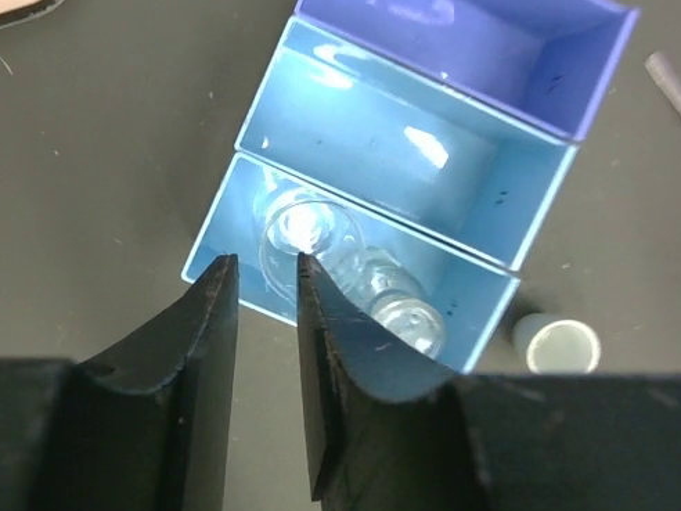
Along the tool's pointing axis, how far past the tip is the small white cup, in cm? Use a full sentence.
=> Measured along the approach axis, the fingertips are short of the small white cup by 8.0 cm.
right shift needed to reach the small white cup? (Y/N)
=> Y
